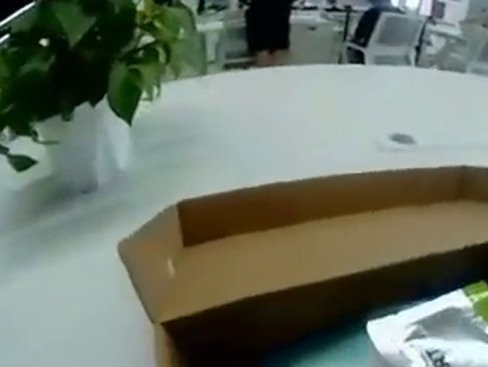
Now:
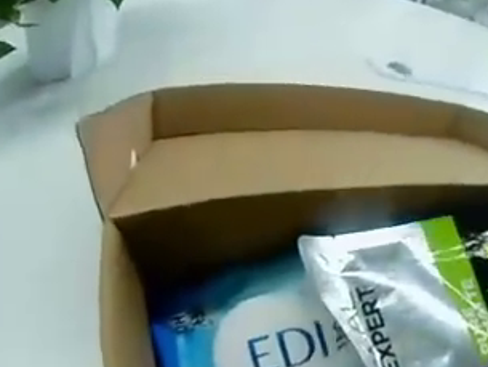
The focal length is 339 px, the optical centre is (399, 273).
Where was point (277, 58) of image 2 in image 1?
[287, 151]
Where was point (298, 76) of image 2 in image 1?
[309, 165]
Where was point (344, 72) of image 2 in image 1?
[352, 154]
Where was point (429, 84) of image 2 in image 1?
[432, 148]
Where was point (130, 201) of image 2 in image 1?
[176, 305]
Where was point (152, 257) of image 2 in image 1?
[201, 350]
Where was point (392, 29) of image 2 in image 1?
[390, 100]
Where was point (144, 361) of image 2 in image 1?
out of view
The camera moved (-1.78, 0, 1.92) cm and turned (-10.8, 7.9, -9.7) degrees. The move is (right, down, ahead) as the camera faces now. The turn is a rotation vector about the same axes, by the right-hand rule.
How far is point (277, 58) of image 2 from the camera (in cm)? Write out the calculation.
Same point in image 1: (287, 151)
Lens distortion: too large to triangulate
Estimated depth ≈ 34.4 cm
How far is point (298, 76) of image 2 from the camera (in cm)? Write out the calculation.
Same point in image 1: (309, 165)
Lens distortion: too large to triangulate
Estimated depth ≈ 33.5 cm
